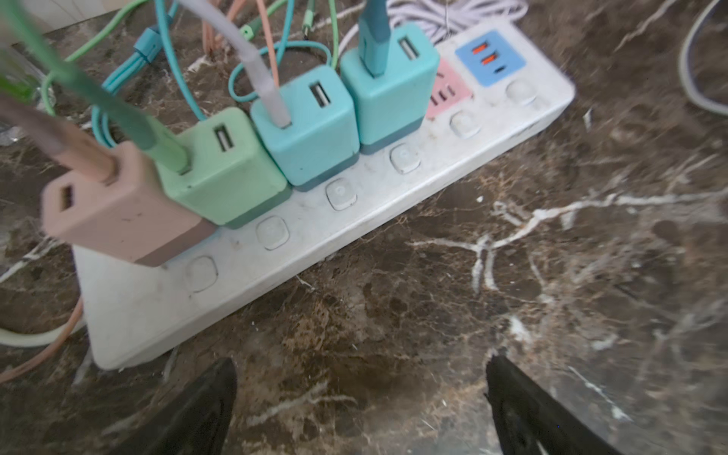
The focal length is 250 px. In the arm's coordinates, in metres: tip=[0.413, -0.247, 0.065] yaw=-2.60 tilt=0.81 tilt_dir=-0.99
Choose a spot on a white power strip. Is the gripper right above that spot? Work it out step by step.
White power strip: pixel (354, 204)
Spot straight below the gripper: (365, 353)
Error right in the picture ≈ -0.005 m
Error up in the picture ≈ 0.074 m
Picture right, in the arm's axes = (cos(yaw), sin(yaw)) = (cos(-2.60), sin(-2.60)) = (-0.857, -0.516)
Picture up, in the arm's axes = (-sin(yaw), cos(yaw)) = (0.516, -0.857)
Move = error right × picture right + error up × picture up = -0.005 × (-0.857, -0.516) + 0.074 × (0.516, -0.857) = (0.042, -0.061) m
New position = tip + move = (0.413, -0.247) + (0.042, -0.061) = (0.455, -0.308) m
Distance to move = √(0.042² + (-0.061)²) = 0.074 m
Lined up (within 0.02 m)? 0.074 ≥ 0.02, so no
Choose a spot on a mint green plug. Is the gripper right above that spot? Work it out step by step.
Mint green plug: pixel (224, 173)
Spot straight below the gripper: (365, 353)
Error right in the picture ≈ -0.053 m
Error up in the picture ≈ 0.068 m
Picture right, in the arm's axes = (cos(yaw), sin(yaw)) = (cos(-2.60), sin(-2.60)) = (-0.857, -0.516)
Picture up, in the arm's axes = (-sin(yaw), cos(yaw)) = (0.516, -0.857)
Move = error right × picture right + error up × picture up = -0.053 × (-0.857, -0.516) + 0.068 × (0.516, -0.857) = (0.081, -0.031) m
New position = tip + move = (0.413, -0.247) + (0.081, -0.031) = (0.494, -0.278) m
Distance to move = √(0.081² + (-0.031)²) = 0.087 m
Lined up (within 0.02 m)? 0.087 ≥ 0.02, so no
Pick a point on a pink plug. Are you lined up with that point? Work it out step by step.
Pink plug: pixel (118, 212)
Spot straight below the gripper: (365, 353)
Error right in the picture ≈ -0.091 m
Error up in the picture ≈ 0.054 m
Picture right, in the arm's axes = (cos(yaw), sin(yaw)) = (cos(-2.60), sin(-2.60)) = (-0.857, -0.516)
Picture up, in the arm's axes = (-sin(yaw), cos(yaw)) = (0.516, -0.857)
Move = error right × picture right + error up × picture up = -0.091 × (-0.857, -0.516) + 0.054 × (0.516, -0.857) = (0.106, 0.001) m
New position = tip + move = (0.413, -0.247) + (0.106, 0.001) = (0.519, -0.246) m
Distance to move = √(0.106² + 0.001²) = 0.106 m
Lined up (within 0.02 m)? 0.106 ≥ 0.02, so no
